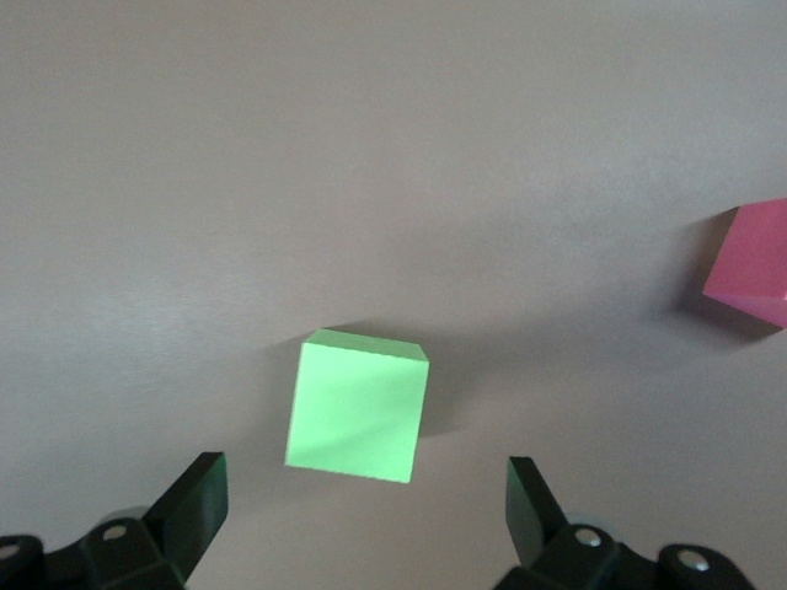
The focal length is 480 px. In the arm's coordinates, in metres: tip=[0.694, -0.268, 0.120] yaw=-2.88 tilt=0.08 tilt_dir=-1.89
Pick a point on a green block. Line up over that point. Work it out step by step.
Green block: pixel (362, 384)
Spot straight below the gripper: (370, 427)
Offset right in the image ~ -0.004 m
Offset up in the image ~ 0.021 m
Image right, in the arm's axes = (cos(yaw), sin(yaw)) = (cos(-2.88), sin(-2.88)) = (-0.966, -0.259)
Image up, in the arm's axes = (-sin(yaw), cos(yaw)) = (0.259, -0.966)
Move = offset right * image right + offset up * image up = -0.004 * (-0.966, -0.259) + 0.021 * (0.259, -0.966) = (0.009, -0.019) m
Target = tip + move = (0.694, -0.268) + (0.009, -0.019) = (0.703, -0.287) m
Distance to move = sqrt(0.009**2 + (-0.019)**2) = 0.021 m
Lined up already (within 0.02 m)? 0.021 >= 0.02, so no
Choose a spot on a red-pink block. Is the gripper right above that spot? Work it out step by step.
Red-pink block: pixel (747, 279)
Spot straight below the gripper: (370, 427)
Offset right in the image ~ 0.211 m
Offset up in the image ~ 0.069 m
Image right, in the arm's axes = (cos(yaw), sin(yaw)) = (cos(-2.88), sin(-2.88)) = (-0.966, -0.259)
Image up, in the arm's axes = (-sin(yaw), cos(yaw)) = (0.259, -0.966)
Move = offset right * image right + offset up * image up = 0.211 * (-0.966, -0.259) + 0.069 * (0.259, -0.966) = (-0.186, -0.121) m
Target = tip + move = (0.694, -0.268) + (-0.186, -0.121) = (0.508, -0.389) m
Distance to move = sqrt((-0.186)**2 + (-0.121)**2) = 0.222 m
Lined up (within 0.02 m)? 0.222 >= 0.02, so no
